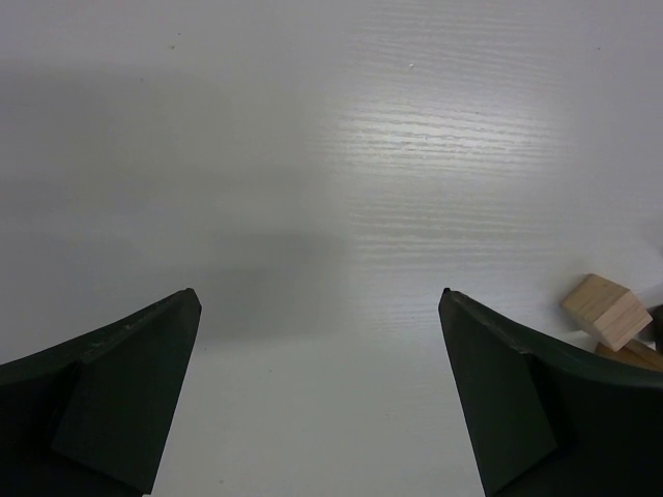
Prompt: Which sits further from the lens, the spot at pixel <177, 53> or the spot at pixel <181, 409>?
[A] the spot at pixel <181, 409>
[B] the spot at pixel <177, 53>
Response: A

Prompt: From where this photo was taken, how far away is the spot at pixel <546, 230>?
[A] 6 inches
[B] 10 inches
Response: B

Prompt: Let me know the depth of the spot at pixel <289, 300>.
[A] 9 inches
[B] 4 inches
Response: A

